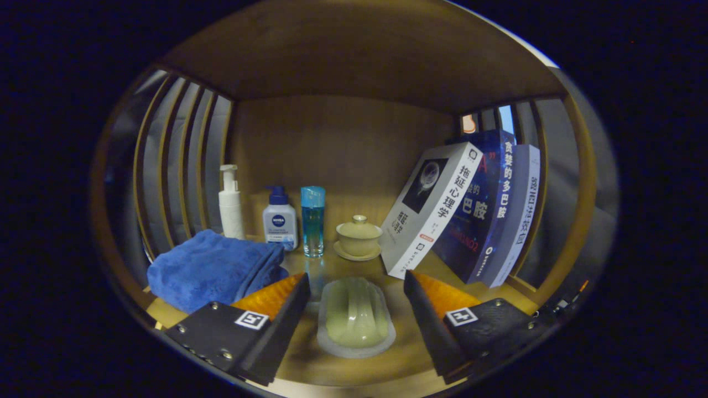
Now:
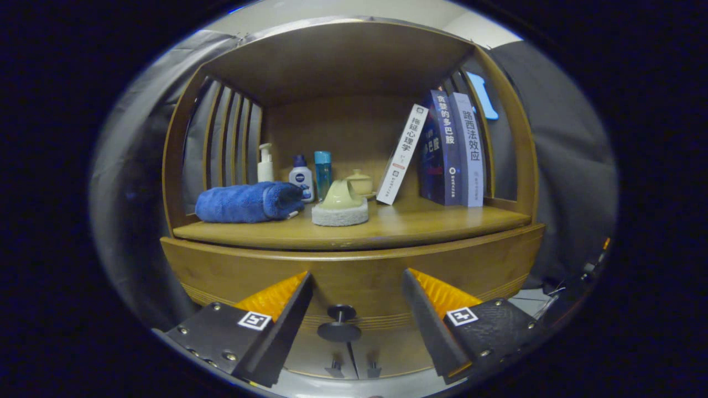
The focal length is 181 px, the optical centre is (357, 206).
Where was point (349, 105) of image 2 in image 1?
[356, 110]
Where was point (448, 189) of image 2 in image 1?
[477, 268]
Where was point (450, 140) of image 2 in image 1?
[502, 213]
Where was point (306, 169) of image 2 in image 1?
[287, 208]
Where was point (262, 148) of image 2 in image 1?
[225, 170]
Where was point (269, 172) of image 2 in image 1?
[234, 209]
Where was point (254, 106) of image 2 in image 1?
[221, 100]
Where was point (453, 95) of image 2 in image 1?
[528, 148]
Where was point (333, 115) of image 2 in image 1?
[331, 122]
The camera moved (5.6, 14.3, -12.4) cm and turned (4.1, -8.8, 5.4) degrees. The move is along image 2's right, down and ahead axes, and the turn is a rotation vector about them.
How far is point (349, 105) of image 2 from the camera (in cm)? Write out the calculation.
In image 1: (356, 110)
Lens distortion: too large to triangulate
Estimated depth ≈ 47.5 cm
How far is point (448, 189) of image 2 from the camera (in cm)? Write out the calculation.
In image 1: (477, 268)
Lens distortion: too large to triangulate
Estimated depth ≈ 30.3 cm
